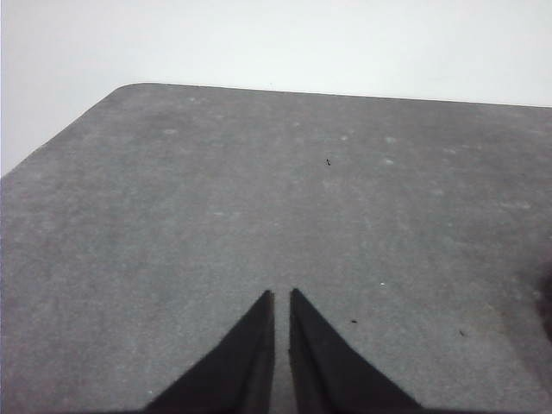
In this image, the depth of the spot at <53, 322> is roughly 26 cm.
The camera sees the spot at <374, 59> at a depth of 67 cm.
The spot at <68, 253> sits 32 cm from the camera.
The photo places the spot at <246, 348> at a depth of 9 cm.
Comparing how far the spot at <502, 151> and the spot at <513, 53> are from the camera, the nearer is the spot at <502, 151>.
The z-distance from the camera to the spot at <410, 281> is 31 cm.
